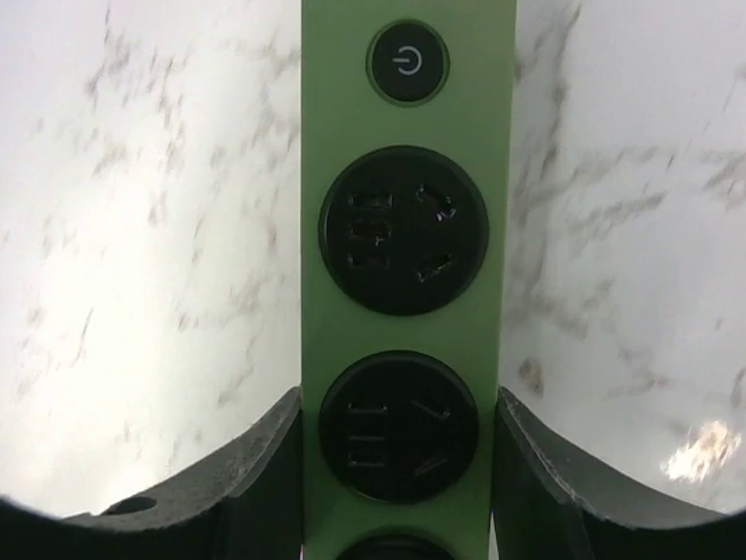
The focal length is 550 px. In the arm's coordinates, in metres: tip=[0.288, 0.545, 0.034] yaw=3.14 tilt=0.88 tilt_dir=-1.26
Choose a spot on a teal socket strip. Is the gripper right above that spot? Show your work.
Teal socket strip: pixel (361, 109)
Spot straight below the gripper: (400, 398)
Gap right in the picture ≈ 0.003 m
Gap up in the picture ≈ 0.067 m
Picture right, in the arm's axes = (cos(yaw), sin(yaw)) = (cos(3.14), sin(3.14)) = (-1.000, 0.002)
Picture up, in the arm's axes = (-sin(yaw), cos(yaw)) = (-0.002, -1.000)
Move = gap right × picture right + gap up × picture up = 0.003 × (-1.000, 0.002) + 0.067 × (-0.002, -1.000) = (-0.003, -0.067) m
Goal = tip + move = (0.288, 0.545) + (-0.003, -0.067) = (0.285, 0.478) m
Length of the move = √((-0.003)² + (-0.067)²) = 0.067 m
Lined up (within 0.02 m)? 0.067 ≥ 0.02, so no
